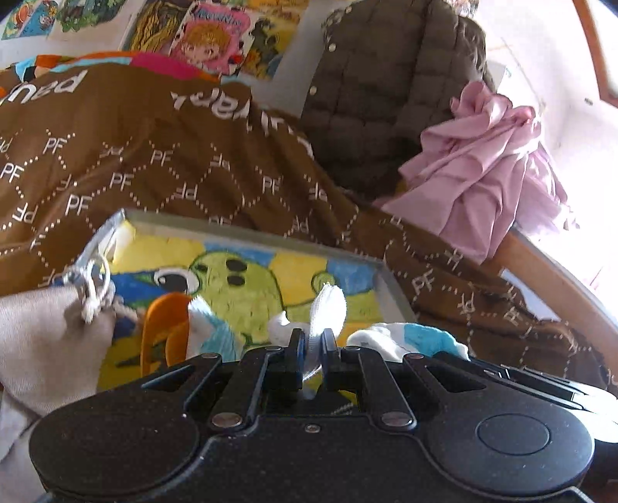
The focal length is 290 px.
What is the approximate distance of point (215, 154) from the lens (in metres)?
0.394

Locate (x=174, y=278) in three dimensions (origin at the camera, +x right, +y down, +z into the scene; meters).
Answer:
(-0.148, 0.012, 0.284)

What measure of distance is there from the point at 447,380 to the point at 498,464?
4.3 cm

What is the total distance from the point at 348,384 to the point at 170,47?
0.989 metres

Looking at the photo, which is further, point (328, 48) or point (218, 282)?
point (328, 48)

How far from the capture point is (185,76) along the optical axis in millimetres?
434

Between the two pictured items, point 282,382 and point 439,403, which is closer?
point 439,403

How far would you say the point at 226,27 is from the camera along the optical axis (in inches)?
25.49

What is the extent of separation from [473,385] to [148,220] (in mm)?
348

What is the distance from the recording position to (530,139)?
43.1 centimetres

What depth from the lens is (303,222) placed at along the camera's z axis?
435 mm

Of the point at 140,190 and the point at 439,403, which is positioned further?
the point at 140,190

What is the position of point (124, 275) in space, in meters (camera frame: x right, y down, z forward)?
(-0.198, 0.009, 0.258)

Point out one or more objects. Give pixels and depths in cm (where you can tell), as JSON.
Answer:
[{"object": "brown blanket", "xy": [154, 154], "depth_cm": 35.4}, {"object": "pink garment", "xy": [475, 174], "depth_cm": 39.3}, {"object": "white sock", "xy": [328, 305]}, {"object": "dark quilted jacket", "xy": [386, 77], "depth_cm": 56.4}, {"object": "shallow grey box", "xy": [247, 228], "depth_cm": 37.8}, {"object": "beige drawstring bag", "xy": [46, 341]}]

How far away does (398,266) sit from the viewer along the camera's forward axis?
1.283 ft

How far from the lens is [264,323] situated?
0.931ft

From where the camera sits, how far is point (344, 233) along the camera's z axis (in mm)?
437

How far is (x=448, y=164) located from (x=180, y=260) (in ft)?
1.392
